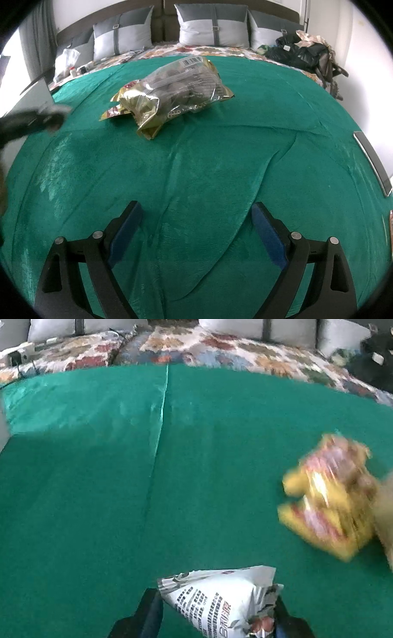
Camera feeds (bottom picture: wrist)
> Which is farther from the spot the photo was taken from, the green blanket at (76, 511) or the flowered quilt at (206, 347)?
(a) the green blanket (b) the flowered quilt
(b) the flowered quilt
> What's the additional depth of the point at (331, 500) compared with the white snack packet at (220, 607)?
(a) 0.199 m (b) 0.114 m
(b) 0.114 m
> distance the green blanket at (76, 511) and the white snack packet at (220, 607)
(a) 0.043 m (b) 0.081 m (c) 0.153 m (d) 0.023 m
(c) 0.153 m
